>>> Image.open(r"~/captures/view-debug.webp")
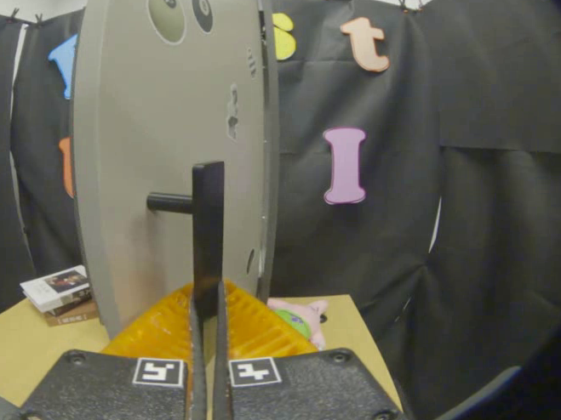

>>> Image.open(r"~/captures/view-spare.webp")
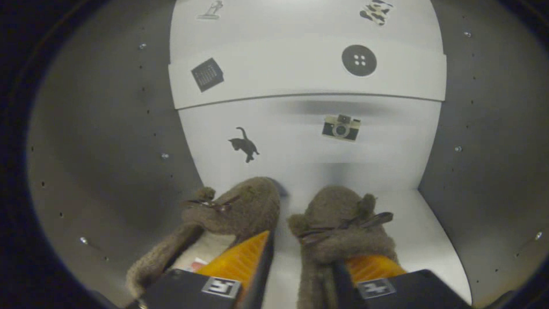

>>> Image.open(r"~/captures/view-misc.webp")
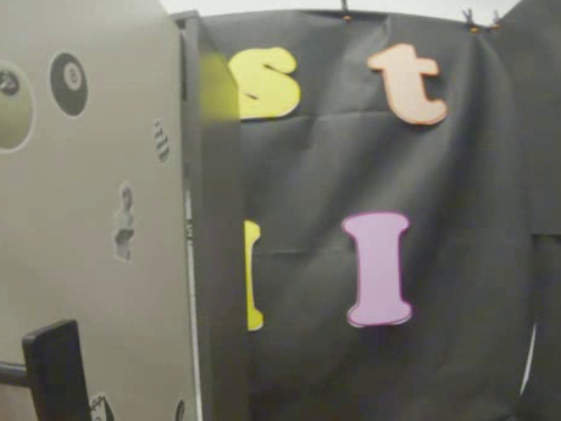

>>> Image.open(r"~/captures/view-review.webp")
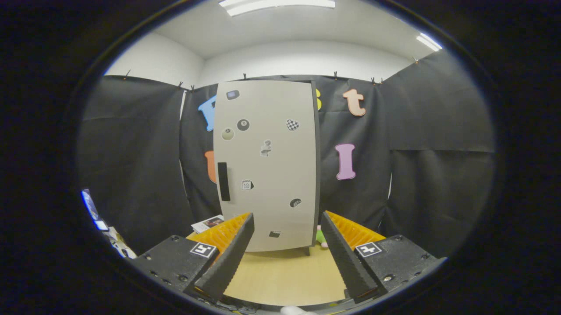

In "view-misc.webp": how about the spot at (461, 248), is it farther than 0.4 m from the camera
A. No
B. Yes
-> B. Yes
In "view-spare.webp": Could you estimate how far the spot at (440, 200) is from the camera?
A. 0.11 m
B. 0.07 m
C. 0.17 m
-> C. 0.17 m
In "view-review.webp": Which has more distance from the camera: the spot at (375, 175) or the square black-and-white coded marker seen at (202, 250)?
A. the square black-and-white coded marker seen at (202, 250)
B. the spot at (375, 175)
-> B. the spot at (375, 175)
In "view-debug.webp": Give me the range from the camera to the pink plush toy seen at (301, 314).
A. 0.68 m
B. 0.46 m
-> A. 0.68 m
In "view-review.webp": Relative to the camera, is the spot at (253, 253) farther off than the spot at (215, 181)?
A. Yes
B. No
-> B. No
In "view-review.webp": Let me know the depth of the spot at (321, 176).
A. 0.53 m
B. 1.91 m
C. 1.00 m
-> C. 1.00 m
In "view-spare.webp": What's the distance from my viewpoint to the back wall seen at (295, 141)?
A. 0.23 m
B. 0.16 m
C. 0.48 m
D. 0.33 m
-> A. 0.23 m
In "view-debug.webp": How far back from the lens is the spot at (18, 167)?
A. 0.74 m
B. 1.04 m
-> A. 0.74 m
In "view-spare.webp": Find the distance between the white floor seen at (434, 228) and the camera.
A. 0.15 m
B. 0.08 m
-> A. 0.15 m
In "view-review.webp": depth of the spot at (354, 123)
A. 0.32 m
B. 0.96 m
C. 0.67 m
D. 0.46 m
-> B. 0.96 m
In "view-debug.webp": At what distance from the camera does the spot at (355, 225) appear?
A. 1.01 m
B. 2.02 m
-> A. 1.01 m
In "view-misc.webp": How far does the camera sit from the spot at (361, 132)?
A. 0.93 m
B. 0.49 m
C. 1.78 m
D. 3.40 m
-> A. 0.93 m
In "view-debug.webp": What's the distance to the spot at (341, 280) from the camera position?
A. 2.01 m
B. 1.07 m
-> B. 1.07 m
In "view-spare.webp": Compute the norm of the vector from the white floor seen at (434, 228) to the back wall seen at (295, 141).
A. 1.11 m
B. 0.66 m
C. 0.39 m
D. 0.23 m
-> D. 0.23 m
